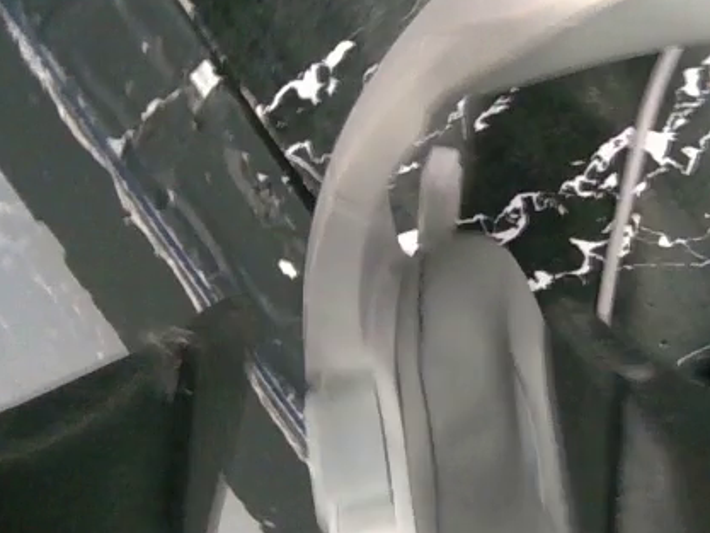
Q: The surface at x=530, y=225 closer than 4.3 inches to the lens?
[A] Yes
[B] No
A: [B] No
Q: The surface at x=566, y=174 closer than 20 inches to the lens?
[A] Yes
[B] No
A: [A] Yes
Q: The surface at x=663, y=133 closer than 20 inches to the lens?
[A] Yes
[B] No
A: [A] Yes
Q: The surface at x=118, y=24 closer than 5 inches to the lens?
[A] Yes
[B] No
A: [B] No
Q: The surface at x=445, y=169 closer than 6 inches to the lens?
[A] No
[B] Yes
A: [A] No
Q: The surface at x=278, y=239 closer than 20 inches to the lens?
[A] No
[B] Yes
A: [B] Yes
